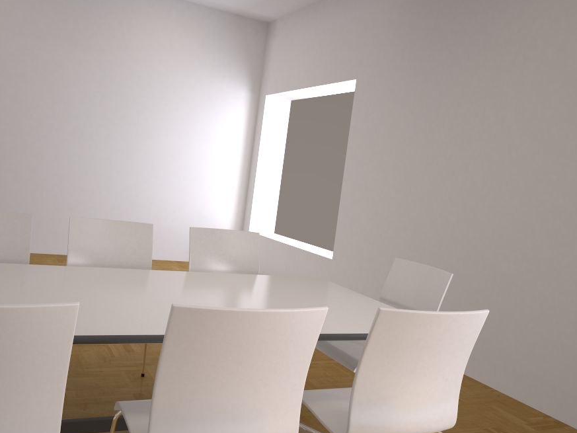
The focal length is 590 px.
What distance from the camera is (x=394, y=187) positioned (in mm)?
5431

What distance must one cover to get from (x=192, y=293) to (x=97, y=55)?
5.66 m

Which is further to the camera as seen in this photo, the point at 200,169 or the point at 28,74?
the point at 200,169

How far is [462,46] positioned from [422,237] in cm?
162

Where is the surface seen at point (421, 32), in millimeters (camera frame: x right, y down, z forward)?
(1203, -1664, 5283)

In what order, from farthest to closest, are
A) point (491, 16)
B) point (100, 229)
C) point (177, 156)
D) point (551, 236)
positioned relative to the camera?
point (177, 156)
point (491, 16)
point (551, 236)
point (100, 229)

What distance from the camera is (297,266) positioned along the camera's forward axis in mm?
6990

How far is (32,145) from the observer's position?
7205mm

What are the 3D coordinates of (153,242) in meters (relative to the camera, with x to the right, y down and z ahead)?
(-1.83, 0.35, 8.00)

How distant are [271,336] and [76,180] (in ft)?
21.1

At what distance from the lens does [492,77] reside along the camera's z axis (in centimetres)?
446

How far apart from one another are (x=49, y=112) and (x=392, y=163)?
4.36 metres

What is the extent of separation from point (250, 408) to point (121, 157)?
646 cm

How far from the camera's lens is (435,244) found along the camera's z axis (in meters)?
4.87

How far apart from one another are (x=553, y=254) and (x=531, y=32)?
161 centimetres

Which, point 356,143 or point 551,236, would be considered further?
point 356,143

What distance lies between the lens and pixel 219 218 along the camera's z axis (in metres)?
8.39

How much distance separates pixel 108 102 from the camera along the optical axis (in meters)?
7.54

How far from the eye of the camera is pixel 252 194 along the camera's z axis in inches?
329

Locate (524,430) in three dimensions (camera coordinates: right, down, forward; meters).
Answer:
(1.41, 1.27, 3.46)

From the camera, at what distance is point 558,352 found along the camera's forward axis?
3.75 metres

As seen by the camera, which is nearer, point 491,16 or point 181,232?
point 491,16

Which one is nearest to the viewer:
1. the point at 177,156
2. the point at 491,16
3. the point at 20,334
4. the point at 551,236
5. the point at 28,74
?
the point at 20,334
